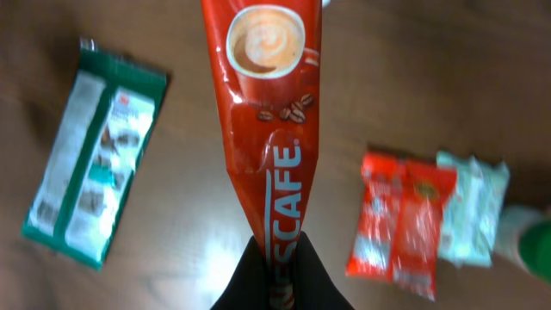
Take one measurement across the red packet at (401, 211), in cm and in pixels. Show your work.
True size ≈ 15.6 cm
Edges: (389, 282), (411, 161)
Size in pixels = √((411 − 389)² + (282 − 161)²) = 123 px
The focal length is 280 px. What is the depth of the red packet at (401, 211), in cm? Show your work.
Distance from the camera = focal length × true size / size in pixels = 280 × 15.6 / 123 = 35.5 cm
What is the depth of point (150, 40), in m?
0.40
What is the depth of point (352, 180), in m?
0.38
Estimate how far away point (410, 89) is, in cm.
36.6
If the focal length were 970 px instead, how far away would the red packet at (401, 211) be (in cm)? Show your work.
Distance from the camera = focal length × true size / size in pixels = 970 × 15.6 / 123 = 123.0 cm
